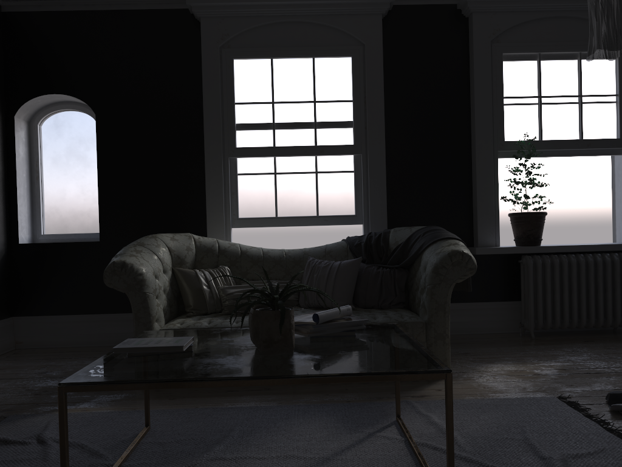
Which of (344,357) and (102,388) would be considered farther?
(344,357)

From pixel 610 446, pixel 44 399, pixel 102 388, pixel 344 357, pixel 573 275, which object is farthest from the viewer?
pixel 573 275

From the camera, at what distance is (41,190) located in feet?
19.3

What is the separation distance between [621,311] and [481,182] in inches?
75.1

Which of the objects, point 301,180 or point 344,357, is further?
point 301,180

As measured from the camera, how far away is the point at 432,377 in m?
2.00

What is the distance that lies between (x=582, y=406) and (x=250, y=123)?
12.8 ft

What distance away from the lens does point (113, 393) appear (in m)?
3.83

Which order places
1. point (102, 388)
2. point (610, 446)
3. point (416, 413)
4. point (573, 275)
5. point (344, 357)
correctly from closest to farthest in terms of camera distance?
point (102, 388)
point (344, 357)
point (610, 446)
point (416, 413)
point (573, 275)

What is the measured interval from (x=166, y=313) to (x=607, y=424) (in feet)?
10.2

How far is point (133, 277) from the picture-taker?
3956 millimetres

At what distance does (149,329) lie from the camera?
3958mm

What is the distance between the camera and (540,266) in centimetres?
531

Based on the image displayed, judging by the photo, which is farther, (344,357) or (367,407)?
(367,407)

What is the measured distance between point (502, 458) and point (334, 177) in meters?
3.57

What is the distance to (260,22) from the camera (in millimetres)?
5455

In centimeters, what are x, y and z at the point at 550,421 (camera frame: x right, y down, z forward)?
(133, 99, 300)

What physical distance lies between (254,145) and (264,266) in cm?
136

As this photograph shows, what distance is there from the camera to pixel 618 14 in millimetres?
2384

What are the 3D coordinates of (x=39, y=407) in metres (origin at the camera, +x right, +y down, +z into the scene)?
(-1.79, 1.07, 3.54)

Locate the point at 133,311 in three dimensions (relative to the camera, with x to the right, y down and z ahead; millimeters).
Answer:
(-1305, 490, 3957)

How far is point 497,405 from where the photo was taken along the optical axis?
10.8 ft

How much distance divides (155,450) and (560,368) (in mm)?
3070
